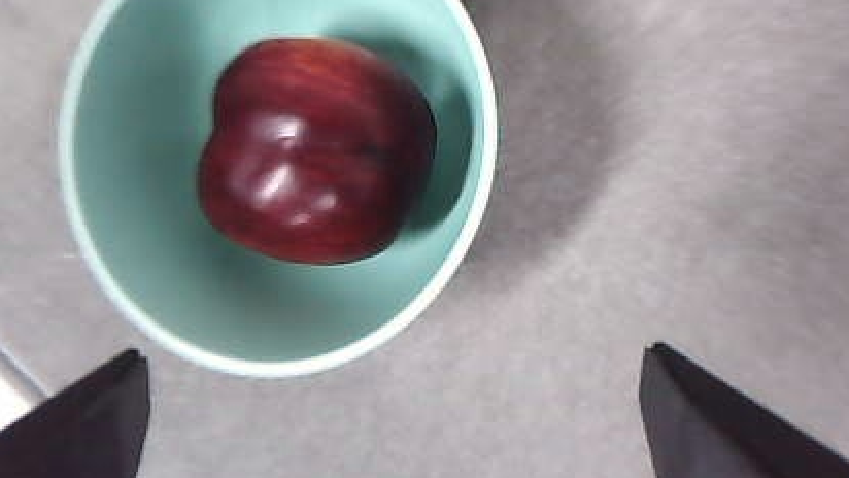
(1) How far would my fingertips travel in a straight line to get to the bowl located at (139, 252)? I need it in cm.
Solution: approx 16.1 centimetres
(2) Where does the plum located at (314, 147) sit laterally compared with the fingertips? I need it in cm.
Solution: Approximately 2.1 centimetres to the left.
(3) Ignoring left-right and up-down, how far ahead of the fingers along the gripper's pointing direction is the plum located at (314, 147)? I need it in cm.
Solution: That'd be 11.4 centimetres.
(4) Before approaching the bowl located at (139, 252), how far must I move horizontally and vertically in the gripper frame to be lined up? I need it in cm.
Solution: Move 7.4 centimetres to the left and 5.0 centimetres down.
